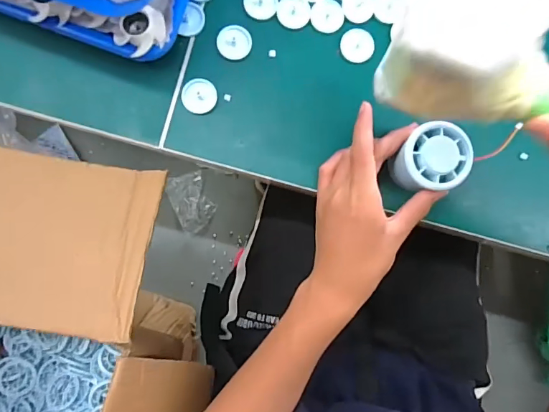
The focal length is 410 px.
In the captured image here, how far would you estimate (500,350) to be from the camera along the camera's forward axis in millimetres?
1155

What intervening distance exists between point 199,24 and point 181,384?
364 mm

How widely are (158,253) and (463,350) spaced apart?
0.759m

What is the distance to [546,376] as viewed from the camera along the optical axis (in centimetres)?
110.3

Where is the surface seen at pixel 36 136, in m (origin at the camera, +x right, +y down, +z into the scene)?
(-0.566, -0.167, 0.979)

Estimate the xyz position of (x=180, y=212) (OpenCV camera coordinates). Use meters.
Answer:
(-0.247, 0.018, 1.082)

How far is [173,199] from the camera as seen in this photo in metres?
1.079

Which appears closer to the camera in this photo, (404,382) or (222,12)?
(222,12)

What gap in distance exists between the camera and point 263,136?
0.388 metres

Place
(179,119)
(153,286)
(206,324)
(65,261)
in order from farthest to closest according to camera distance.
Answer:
(153,286)
(206,324)
(65,261)
(179,119)

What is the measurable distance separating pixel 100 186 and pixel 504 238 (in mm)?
420

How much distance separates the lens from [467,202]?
1.319ft

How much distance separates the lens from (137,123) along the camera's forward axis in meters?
0.383

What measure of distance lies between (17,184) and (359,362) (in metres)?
0.426

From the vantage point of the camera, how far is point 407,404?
0.461m

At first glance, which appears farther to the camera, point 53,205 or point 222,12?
point 53,205

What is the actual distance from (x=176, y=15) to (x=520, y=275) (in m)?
1.151

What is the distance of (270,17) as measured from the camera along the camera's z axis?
15.21 inches

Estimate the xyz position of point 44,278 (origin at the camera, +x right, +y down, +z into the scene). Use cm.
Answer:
(-22.8, 7.2, 40.8)

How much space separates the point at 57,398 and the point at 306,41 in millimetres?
659

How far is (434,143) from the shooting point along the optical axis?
1.120 feet

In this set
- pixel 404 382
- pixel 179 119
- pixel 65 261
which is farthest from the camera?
pixel 404 382

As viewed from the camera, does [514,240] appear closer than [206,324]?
Yes
